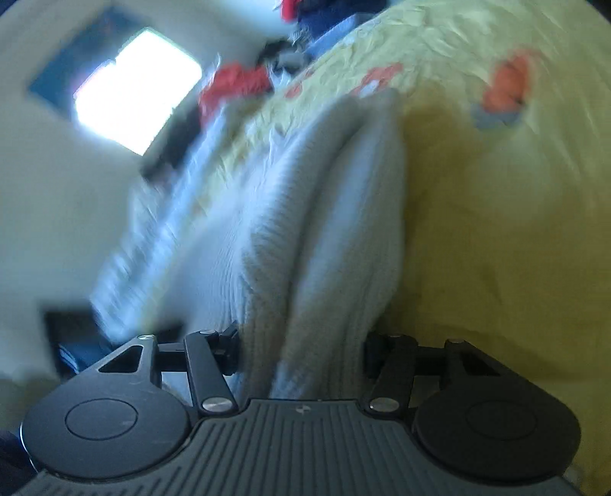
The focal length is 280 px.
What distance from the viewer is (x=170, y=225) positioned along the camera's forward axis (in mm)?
720

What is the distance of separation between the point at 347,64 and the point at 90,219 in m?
2.144

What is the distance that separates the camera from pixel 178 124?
3.725 ft

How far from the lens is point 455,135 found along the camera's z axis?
0.164 metres

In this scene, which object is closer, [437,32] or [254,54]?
[437,32]

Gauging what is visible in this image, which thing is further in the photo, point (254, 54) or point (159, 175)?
point (254, 54)

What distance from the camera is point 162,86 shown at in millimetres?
1964

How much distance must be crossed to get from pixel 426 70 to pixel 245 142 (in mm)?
475

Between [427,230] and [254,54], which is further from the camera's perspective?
[254,54]

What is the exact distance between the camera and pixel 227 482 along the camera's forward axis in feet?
0.119

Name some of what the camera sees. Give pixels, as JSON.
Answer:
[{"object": "bright window", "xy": [138, 91]}]

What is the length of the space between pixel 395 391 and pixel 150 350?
69mm

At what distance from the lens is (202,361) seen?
2.99 inches

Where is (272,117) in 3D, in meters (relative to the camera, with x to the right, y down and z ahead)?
(-0.066, -0.309, 0.574)

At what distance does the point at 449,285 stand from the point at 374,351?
0.063 meters

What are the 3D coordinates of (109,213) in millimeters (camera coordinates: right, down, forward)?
(-1480, -345, 1811)

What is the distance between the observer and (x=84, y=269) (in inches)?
67.23

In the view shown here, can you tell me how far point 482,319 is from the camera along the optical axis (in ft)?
0.349
